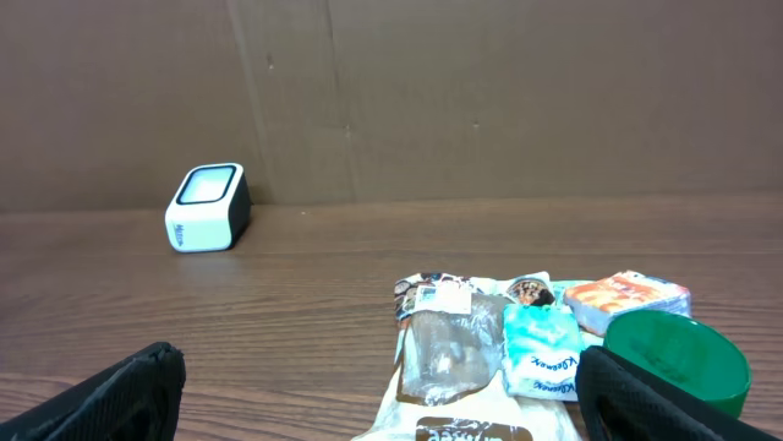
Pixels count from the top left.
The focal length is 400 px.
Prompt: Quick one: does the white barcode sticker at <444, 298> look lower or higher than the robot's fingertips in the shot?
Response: Higher

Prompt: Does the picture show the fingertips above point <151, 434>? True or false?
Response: True

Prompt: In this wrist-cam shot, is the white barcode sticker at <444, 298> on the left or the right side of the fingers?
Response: Right

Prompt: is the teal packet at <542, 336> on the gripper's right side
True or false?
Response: True

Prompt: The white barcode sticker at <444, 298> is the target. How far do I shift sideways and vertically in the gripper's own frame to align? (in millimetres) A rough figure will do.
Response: Right by 48 mm, down by 137 mm

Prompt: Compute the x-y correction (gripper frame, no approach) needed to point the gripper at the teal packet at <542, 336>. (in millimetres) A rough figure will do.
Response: Right by 106 mm, down by 117 mm

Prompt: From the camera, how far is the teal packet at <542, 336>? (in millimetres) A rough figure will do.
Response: 274 mm

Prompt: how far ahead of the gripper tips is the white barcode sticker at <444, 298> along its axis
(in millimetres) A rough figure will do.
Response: 218 mm

